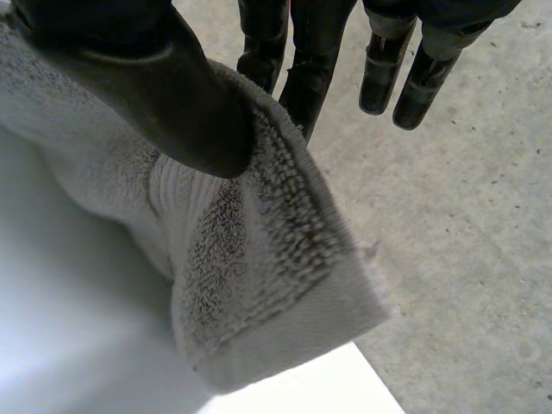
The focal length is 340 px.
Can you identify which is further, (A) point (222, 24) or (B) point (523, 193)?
(A) point (222, 24)

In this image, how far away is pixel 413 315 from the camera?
0.605m

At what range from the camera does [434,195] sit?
594mm

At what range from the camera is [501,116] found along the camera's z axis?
0.555m

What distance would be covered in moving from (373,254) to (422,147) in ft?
0.692

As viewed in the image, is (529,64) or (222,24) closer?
(529,64)

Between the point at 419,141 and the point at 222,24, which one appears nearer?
the point at 419,141

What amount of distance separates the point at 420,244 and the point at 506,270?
135 mm

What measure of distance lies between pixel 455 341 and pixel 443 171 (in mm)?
294

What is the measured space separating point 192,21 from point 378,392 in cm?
89.0

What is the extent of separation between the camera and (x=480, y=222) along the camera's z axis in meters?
0.564

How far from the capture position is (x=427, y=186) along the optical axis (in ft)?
1.967

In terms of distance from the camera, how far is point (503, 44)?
556 mm

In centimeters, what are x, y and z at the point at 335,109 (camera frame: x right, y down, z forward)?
(12.3, -18.6, 67.1)

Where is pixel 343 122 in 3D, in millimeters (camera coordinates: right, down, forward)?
(138, -160, 664)

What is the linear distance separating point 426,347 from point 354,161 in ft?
1.175

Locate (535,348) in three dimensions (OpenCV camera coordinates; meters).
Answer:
(0.412, 0.226, 0.530)

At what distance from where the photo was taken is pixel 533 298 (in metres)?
0.532

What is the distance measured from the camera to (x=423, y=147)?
0.604 meters

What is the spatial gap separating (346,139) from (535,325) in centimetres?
43.7

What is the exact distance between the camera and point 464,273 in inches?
22.56
